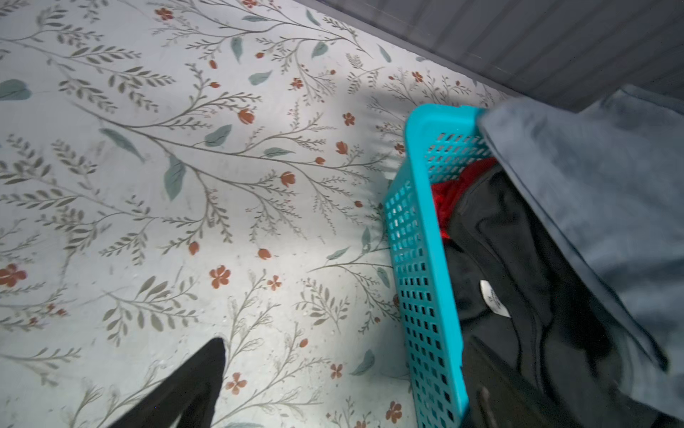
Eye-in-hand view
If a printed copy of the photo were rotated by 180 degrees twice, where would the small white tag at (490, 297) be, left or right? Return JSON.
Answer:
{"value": "right"}
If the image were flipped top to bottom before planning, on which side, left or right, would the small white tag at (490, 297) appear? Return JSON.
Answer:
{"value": "right"}
